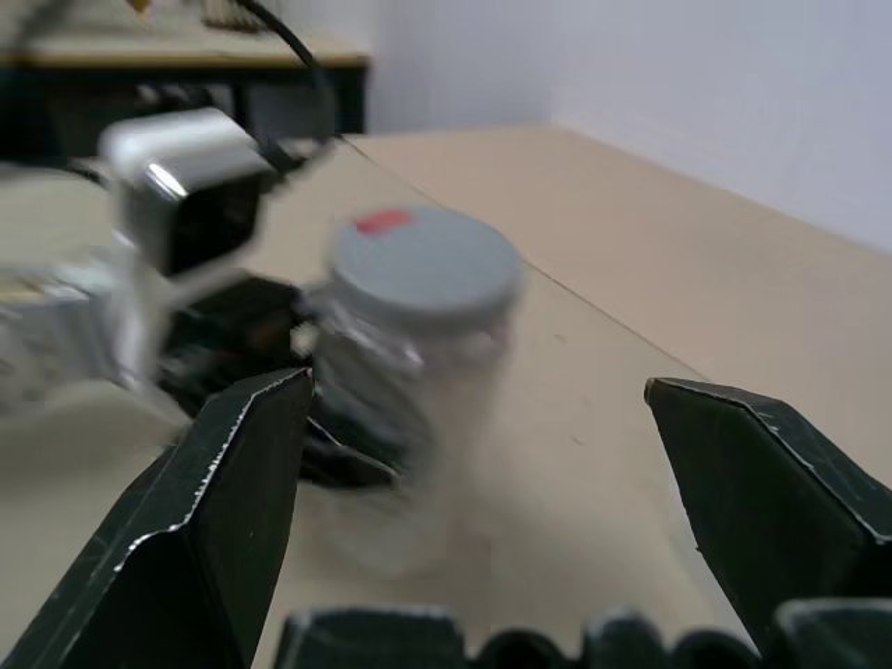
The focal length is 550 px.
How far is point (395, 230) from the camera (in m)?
0.154
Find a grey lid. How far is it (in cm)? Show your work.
Position in the image: (416, 271)
Edges: (330, 265), (522, 275)
Apparent size = sqrt((522 - 330)^2 + (275 - 265)^2) = 192 px
Actual size: about 4.9 cm
Distance = focal length * actual size / apparent size = 550 * 4.9 / 192 = 14.0 cm
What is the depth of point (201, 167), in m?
0.169
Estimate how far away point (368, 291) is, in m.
0.131
